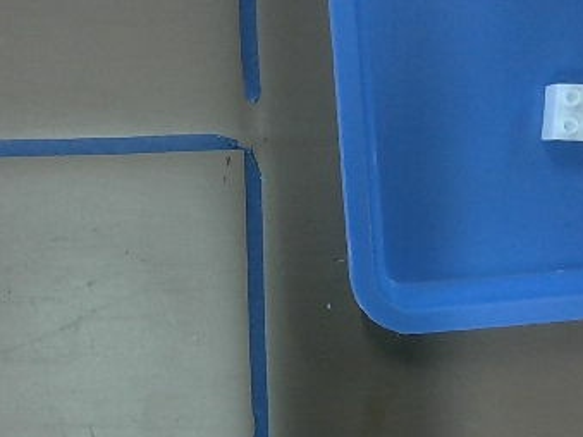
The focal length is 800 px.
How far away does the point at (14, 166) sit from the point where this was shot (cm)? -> 47.5
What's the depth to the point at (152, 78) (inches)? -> 18.7
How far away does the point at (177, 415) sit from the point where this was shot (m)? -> 0.492
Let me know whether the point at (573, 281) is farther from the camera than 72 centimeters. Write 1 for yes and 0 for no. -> 0
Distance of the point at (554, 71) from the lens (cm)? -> 48.5
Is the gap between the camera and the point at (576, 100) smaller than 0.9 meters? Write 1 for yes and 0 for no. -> 1
